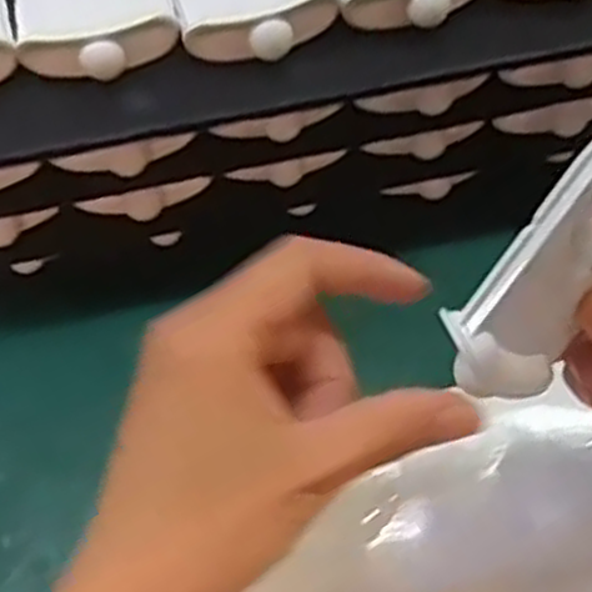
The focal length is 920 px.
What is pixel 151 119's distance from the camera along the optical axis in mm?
349

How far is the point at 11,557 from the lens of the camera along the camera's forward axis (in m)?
0.35

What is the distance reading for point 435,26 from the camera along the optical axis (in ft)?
1.17

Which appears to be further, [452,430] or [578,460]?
[578,460]

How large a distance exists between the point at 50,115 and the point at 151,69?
41 mm

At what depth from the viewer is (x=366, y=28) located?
36.3 cm

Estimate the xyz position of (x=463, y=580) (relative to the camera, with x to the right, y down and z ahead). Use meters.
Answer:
(0.063, 0.107, 0.332)

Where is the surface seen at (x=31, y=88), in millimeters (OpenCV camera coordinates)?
(-95, -74, 359)

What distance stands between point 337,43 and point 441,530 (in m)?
0.19

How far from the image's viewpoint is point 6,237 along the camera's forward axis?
1.261 ft

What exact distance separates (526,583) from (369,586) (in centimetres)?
5.9

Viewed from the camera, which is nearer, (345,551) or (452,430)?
(452,430)

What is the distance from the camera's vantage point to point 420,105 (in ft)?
1.22

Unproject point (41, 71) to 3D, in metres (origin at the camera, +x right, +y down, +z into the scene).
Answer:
(-0.091, -0.079, 0.357)

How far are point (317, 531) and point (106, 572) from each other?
0.396ft

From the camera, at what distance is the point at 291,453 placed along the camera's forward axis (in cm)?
24.5

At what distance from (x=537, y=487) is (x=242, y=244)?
16.5 cm

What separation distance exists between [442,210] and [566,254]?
7.28 inches

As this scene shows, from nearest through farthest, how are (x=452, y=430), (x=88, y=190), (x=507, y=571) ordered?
1. (x=452, y=430)
2. (x=507, y=571)
3. (x=88, y=190)

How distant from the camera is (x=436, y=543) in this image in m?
0.34

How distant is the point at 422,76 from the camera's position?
354mm

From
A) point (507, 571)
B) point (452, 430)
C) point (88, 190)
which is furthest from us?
point (88, 190)
